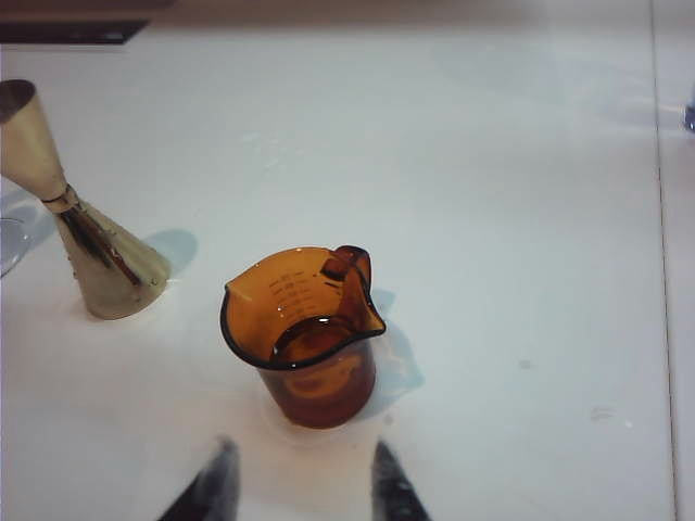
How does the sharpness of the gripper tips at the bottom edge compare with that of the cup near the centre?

The gripper tips appear blurred, whereas the cup is noticeably sharper.

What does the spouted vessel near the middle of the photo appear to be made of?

It appears to be made of tinted transparent glass or a similar see-through material.

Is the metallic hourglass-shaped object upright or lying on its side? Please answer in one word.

Upright

Depth estimate for the small amber measuring cup seen at (x=308, y=345), please. Roughly is fine. Say it as you would aloud.

Twenty-three centimetres

